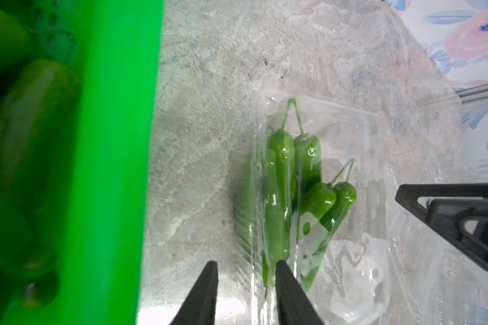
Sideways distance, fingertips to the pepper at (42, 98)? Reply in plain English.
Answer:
Seen from the wrist camera, the pepper at (42, 98) is offset from the fingertips by 9.3 centimetres left.
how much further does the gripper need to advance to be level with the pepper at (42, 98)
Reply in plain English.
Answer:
Looking down the gripper's axis, the fingertips are behind the pepper at (42, 98) by 2.7 centimetres.
